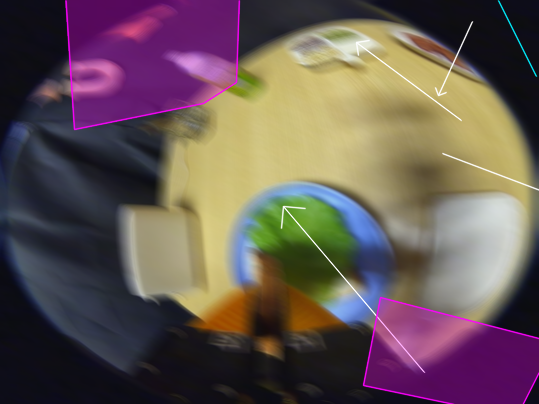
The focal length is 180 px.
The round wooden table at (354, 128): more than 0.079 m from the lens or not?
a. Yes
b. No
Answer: a
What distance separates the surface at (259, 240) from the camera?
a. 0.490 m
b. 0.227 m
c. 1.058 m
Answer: b
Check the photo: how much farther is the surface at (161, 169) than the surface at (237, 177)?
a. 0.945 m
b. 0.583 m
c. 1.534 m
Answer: b
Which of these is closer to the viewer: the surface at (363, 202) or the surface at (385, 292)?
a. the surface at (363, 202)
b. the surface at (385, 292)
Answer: b
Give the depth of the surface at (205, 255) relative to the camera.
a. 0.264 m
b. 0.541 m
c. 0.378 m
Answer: c
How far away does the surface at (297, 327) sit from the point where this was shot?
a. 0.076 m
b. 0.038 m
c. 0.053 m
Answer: a
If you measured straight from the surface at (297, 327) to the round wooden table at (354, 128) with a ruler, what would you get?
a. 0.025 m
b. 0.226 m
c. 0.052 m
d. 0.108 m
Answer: b
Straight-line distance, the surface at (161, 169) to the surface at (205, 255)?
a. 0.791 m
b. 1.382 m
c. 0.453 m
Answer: a
